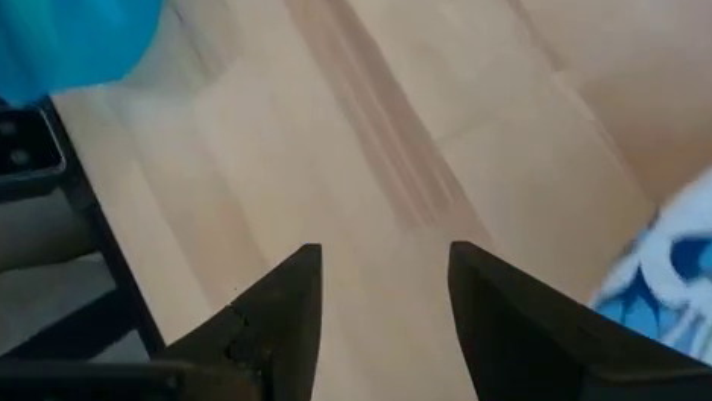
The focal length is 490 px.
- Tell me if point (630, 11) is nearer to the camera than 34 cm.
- yep
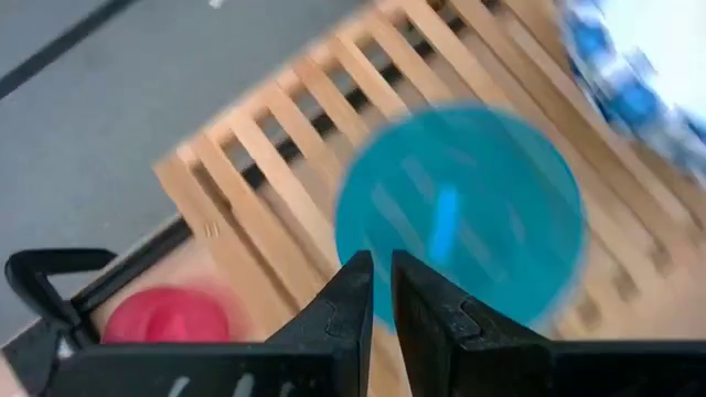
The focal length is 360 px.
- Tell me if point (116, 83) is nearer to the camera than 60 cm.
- nope
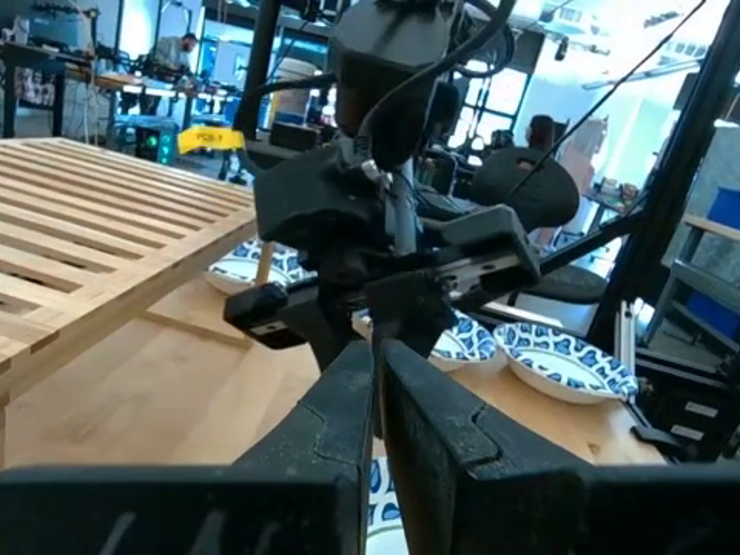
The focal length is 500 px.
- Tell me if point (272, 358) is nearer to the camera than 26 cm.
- nope
